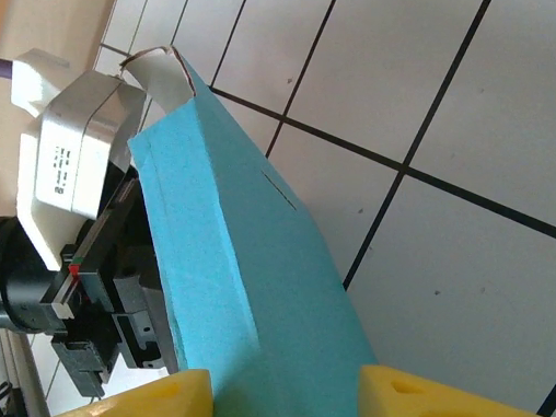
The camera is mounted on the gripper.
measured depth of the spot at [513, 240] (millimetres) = 170
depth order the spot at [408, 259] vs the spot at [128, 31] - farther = spot at [128, 31]
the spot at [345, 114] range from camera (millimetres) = 246
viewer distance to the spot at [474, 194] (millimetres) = 185
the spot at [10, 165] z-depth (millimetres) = 654
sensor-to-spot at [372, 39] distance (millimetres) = 242
